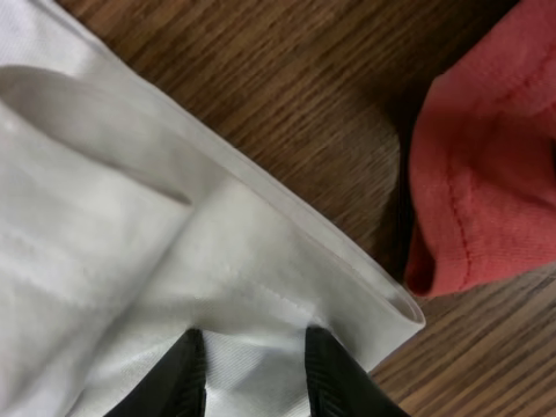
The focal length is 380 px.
How far from the camera would you say the spot at (80,122) is? Tell me briefly.
About 8.5 centimeters.

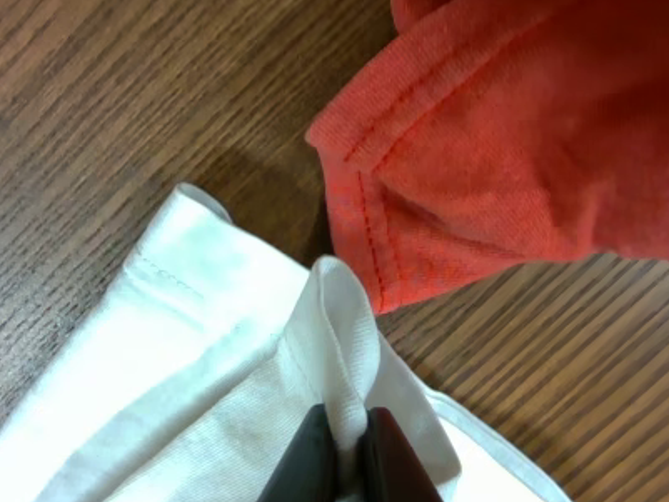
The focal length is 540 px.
How far from the camera would you say the spot at (579,442) is? Tell me briefly.
About 16.3 centimeters.

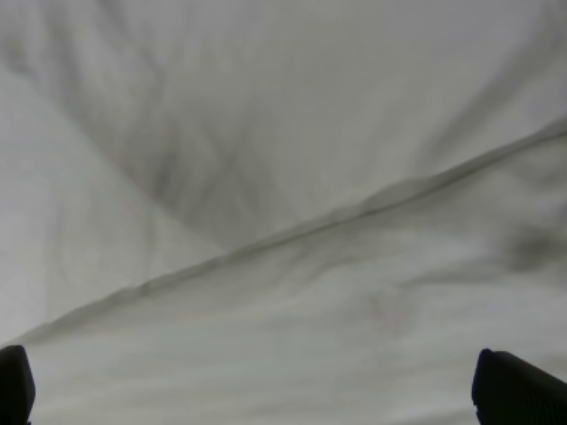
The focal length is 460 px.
How far from the camera would you say the spot at (320,340) is? Tell me briefly.
About 19.3 centimeters.

